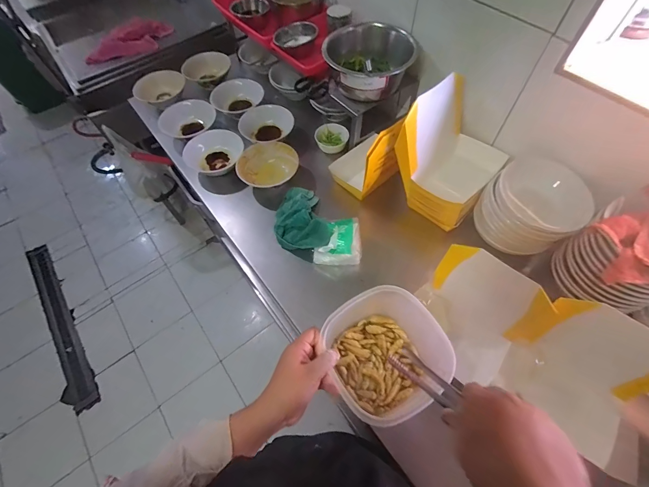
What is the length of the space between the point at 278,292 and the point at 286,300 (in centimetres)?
5.1

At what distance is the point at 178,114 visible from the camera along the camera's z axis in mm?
900

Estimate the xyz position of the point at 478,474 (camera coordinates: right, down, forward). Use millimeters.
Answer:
(130, 195, 265)

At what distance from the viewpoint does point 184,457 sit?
0.366 m

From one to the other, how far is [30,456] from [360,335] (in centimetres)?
159.7

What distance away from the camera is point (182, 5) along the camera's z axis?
1.328m

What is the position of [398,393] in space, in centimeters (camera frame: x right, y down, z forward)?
(12.0, 24.2, 50.9)

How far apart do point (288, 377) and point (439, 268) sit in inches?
13.11

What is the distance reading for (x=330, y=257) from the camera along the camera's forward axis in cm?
66.7

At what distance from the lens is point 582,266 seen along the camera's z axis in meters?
0.558

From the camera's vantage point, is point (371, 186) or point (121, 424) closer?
point (371, 186)

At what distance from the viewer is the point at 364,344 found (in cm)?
53.8

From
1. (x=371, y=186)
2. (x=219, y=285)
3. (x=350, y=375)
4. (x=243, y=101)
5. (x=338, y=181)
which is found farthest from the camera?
(x=219, y=285)

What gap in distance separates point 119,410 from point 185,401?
0.273 metres

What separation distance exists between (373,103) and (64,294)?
170.6cm

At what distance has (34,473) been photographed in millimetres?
1253

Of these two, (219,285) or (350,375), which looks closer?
(350,375)

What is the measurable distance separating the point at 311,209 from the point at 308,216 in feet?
0.154

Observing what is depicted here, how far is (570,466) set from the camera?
247 mm

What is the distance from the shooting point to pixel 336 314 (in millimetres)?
458

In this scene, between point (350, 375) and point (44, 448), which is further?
point (44, 448)

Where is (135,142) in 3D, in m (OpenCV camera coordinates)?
(-0.722, -0.385, 1.198)

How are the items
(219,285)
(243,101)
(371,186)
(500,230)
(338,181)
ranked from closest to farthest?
(500,230) < (371,186) < (338,181) < (243,101) < (219,285)
